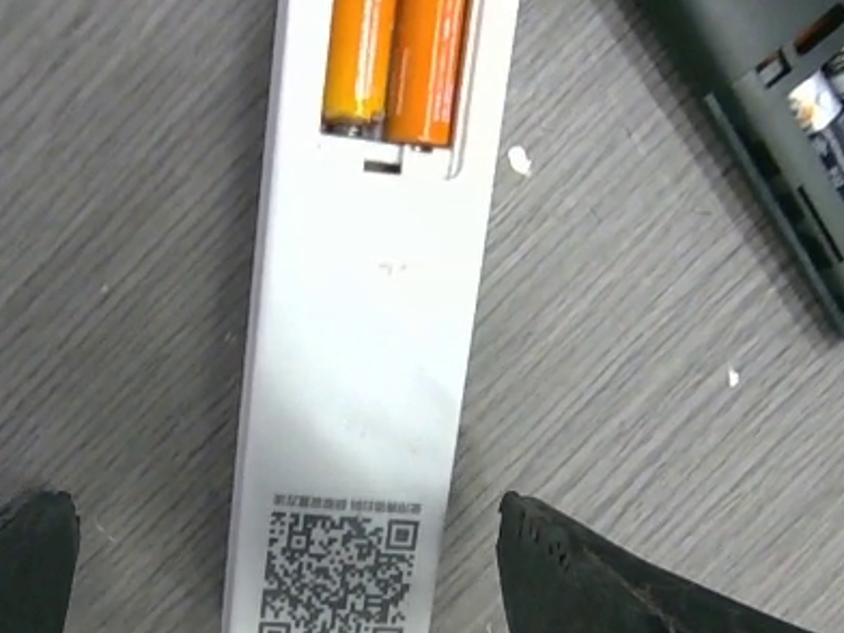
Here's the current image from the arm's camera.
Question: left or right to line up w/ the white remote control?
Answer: Right.

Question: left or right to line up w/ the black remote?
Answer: Right.

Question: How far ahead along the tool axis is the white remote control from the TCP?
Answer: 0.013m.

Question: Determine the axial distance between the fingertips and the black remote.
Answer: 0.058m.

